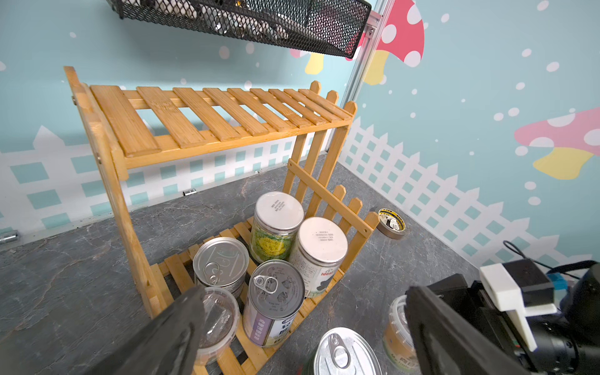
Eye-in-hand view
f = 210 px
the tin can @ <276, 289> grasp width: 6.6 cm
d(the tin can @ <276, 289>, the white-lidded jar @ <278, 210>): 12.2 cm
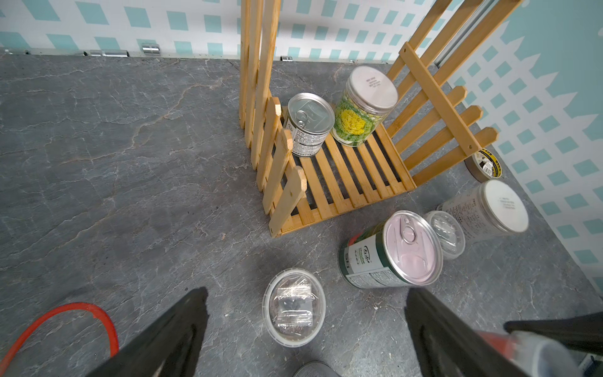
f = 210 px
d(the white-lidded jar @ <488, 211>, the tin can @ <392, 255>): 22.4 cm
